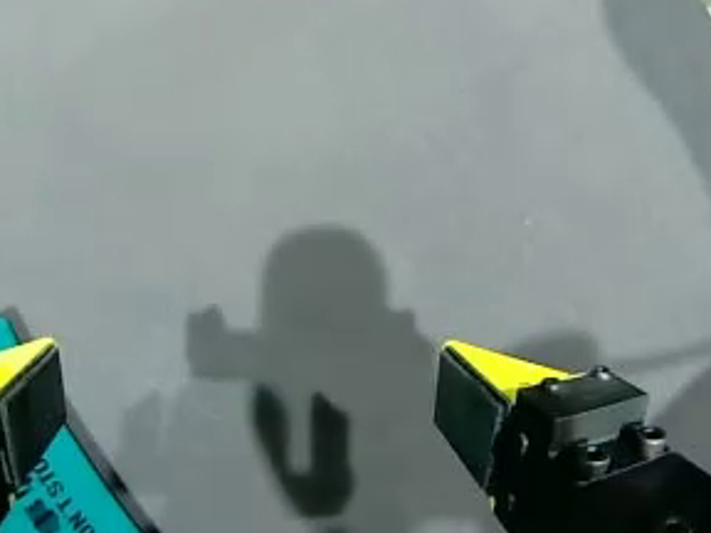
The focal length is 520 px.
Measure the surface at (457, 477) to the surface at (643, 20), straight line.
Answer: The surface at (457, 477) and the surface at (643, 20) are 37.5 cm apart.
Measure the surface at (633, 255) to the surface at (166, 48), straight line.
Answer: The surface at (633, 255) and the surface at (166, 48) are 35.0 cm apart.
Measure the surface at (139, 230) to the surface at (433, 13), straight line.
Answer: The surface at (139, 230) and the surface at (433, 13) are 24.3 cm apart.
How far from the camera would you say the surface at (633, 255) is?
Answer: By my estimate, the surface at (633, 255) is 33.5 cm from the camera.
